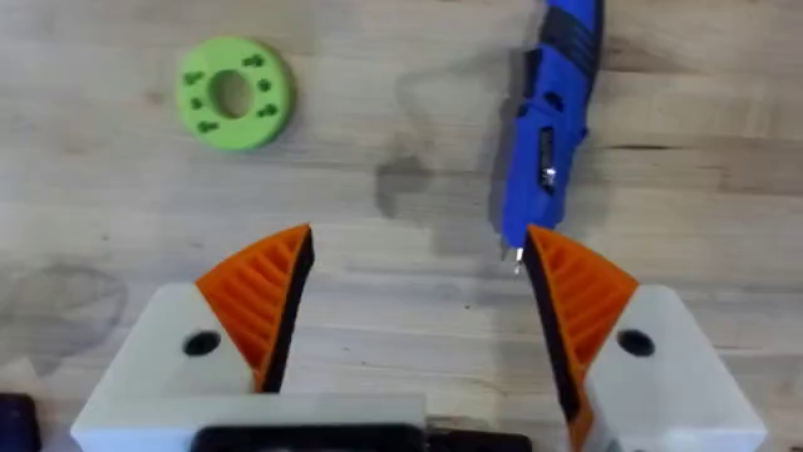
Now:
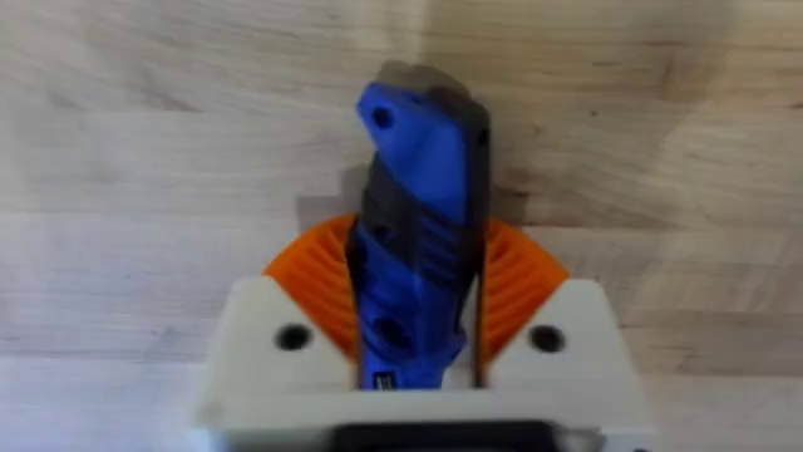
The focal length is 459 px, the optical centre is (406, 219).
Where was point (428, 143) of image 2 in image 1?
out of view
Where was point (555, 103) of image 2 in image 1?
out of view
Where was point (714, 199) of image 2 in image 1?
[722, 54]
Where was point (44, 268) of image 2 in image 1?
[337, 93]
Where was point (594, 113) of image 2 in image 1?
[650, 1]
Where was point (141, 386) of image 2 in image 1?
[366, 188]
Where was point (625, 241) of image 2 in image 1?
[673, 82]
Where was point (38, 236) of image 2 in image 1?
[341, 71]
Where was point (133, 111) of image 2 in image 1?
out of view
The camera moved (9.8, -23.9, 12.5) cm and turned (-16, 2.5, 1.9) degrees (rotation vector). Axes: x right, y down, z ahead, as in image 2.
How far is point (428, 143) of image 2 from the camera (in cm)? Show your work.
Match in image 1: out of view, so can't triangulate
Depth ≈ 17.7 cm
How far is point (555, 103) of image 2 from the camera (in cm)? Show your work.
Match in image 1: out of view, so can't triangulate
Depth ≈ 19.3 cm
